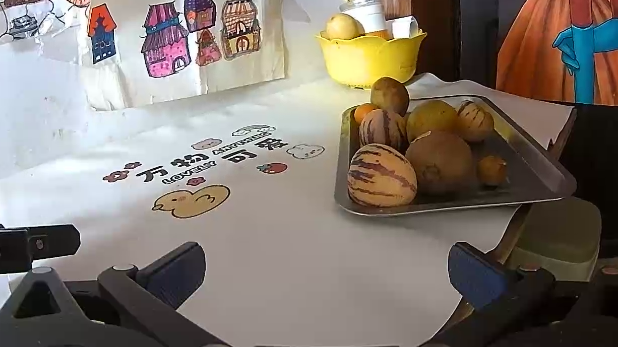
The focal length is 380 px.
If the image were rotated 180 degrees, which side would the metal tray at (x=536, y=177) be on, right or left?

left

Which way should the gripper drift, right or left, to bump into the metal tray at (x=536, y=177)?

right

Would a small pan to the left move the small brown fruit at (x=491, y=169) closer to the edge of the picture?

yes

Would turning the camera to the left make the small brown fruit at (x=491, y=169) drift toward the edge of the frame?

yes

